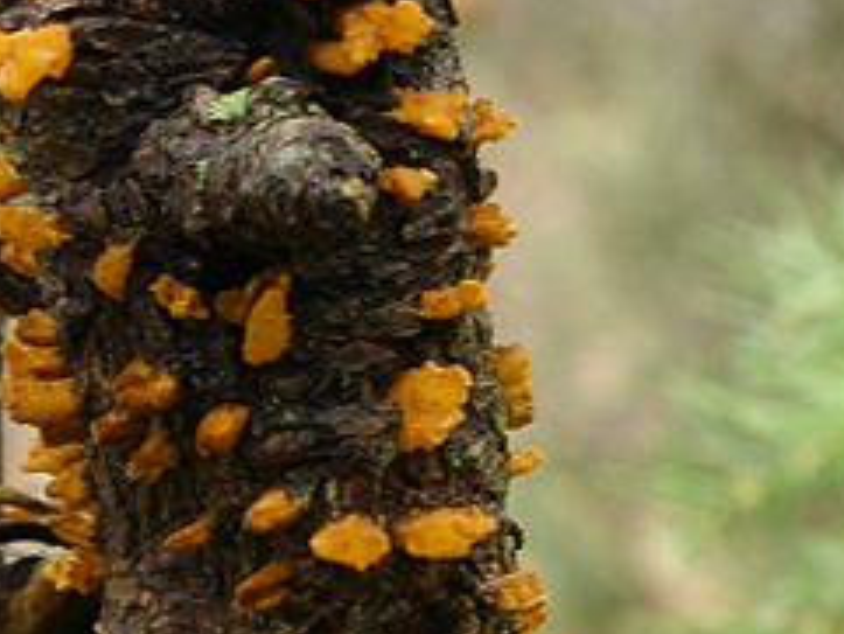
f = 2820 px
Operator: How much length does the knot on bark at pixel [257, 169] have? Tell me briefly.
Robot: 1.3 centimeters end to end.
